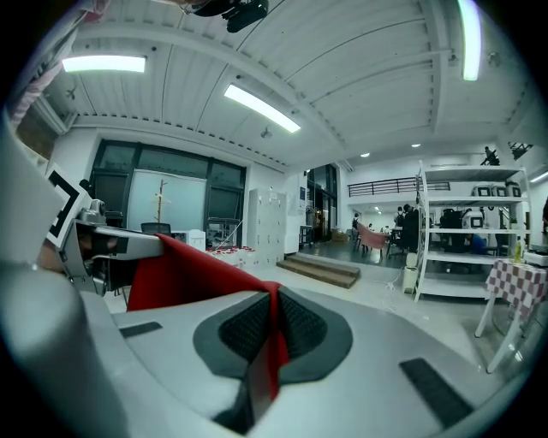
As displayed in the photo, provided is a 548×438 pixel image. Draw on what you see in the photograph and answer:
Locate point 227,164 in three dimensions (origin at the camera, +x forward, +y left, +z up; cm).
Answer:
(320.9, 133.6, 148.1)

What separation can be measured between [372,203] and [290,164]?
3458mm

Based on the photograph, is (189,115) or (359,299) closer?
(359,299)

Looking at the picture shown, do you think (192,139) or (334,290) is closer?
(334,290)

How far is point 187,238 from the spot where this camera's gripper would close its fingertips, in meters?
2.667

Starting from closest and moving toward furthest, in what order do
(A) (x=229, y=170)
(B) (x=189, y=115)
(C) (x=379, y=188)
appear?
(B) (x=189, y=115) < (A) (x=229, y=170) < (C) (x=379, y=188)

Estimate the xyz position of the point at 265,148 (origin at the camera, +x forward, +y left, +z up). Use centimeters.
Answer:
(303.5, 30.2, 180.9)

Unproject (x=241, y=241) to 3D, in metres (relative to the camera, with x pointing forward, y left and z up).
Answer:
(3.437, 0.981, -0.610)

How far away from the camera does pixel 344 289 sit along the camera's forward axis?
190.5 cm

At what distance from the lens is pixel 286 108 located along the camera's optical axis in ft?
5.777

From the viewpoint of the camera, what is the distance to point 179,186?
2524mm

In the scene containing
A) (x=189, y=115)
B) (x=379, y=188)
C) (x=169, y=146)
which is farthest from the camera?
(x=379, y=188)

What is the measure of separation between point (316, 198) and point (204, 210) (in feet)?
13.232

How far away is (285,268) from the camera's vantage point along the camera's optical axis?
3.068 m

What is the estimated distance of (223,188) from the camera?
3161 millimetres

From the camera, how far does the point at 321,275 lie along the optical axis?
2.410m

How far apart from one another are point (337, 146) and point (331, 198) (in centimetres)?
298.0

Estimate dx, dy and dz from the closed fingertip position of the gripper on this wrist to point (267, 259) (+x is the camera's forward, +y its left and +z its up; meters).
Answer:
(3.032, 0.225, -0.953)

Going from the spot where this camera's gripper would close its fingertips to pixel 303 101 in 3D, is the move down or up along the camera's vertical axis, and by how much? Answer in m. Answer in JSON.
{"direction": "up", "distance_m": 1.788}

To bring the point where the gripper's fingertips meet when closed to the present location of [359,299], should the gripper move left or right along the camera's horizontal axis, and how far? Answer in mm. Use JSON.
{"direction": "right", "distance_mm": 1220}

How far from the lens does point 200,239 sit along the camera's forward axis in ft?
7.286

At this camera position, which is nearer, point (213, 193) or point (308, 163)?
point (213, 193)

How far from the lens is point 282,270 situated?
2.945 metres

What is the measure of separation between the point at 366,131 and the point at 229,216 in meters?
3.759

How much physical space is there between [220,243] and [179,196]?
154.1 cm

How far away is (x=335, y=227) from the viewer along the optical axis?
5258 mm

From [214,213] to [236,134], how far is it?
6.386 ft
